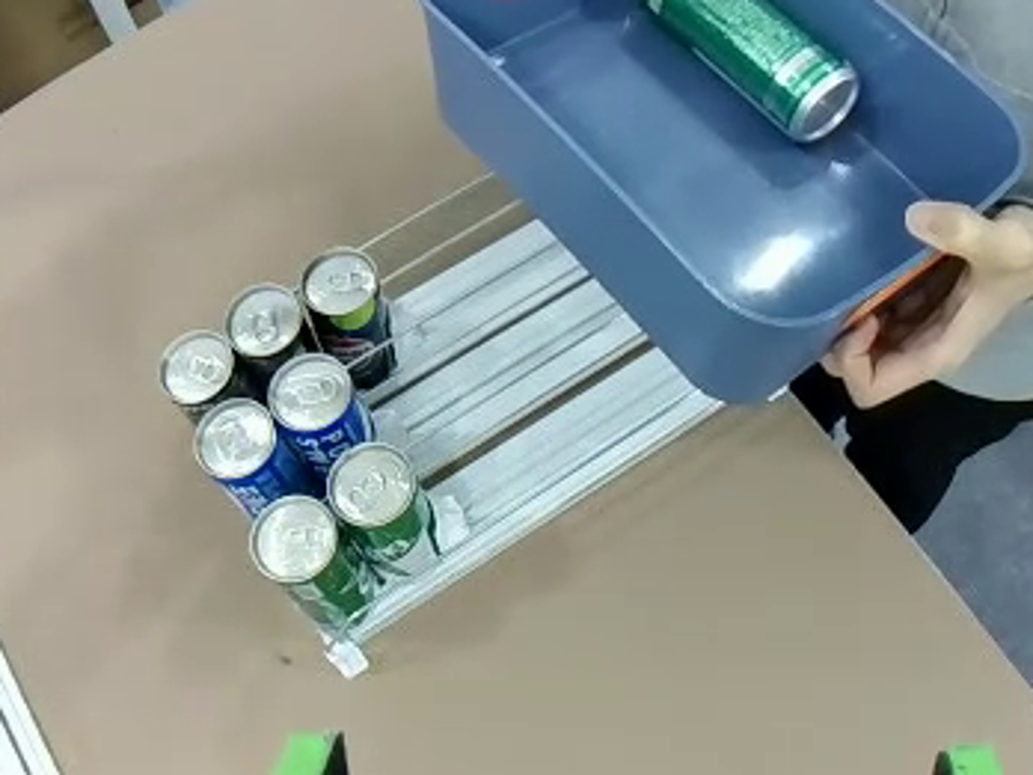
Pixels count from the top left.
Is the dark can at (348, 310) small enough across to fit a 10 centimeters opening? Yes
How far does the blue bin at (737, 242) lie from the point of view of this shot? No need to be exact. 55 centimeters
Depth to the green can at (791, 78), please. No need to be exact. 53 centimeters
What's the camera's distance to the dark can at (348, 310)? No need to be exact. 66 centimeters
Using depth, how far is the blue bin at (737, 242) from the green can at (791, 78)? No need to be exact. 9 centimeters
